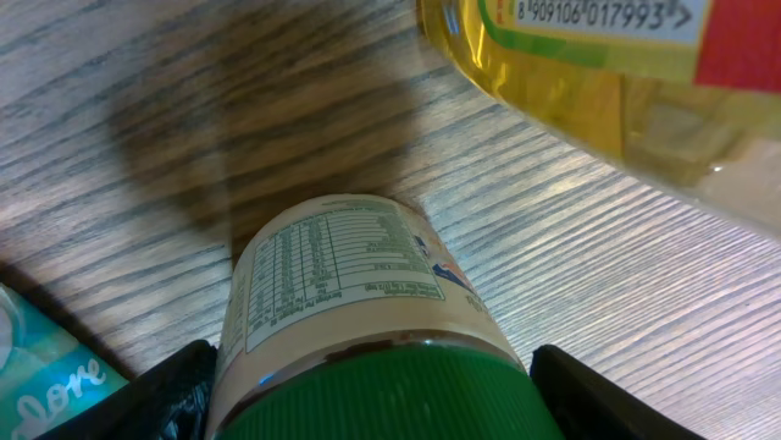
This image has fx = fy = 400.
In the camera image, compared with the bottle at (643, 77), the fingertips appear lower.
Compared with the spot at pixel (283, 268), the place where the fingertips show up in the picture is lower.
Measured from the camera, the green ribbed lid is 6 cm away.
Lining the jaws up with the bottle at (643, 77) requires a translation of 3 cm to the right and 7 cm up.
